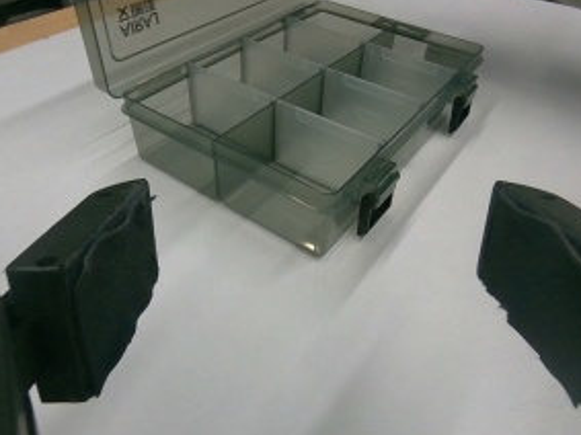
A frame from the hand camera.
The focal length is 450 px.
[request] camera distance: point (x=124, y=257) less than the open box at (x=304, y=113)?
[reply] yes
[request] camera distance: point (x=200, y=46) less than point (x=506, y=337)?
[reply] no
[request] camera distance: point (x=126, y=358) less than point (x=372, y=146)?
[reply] yes
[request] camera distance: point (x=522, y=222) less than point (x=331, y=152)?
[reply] yes
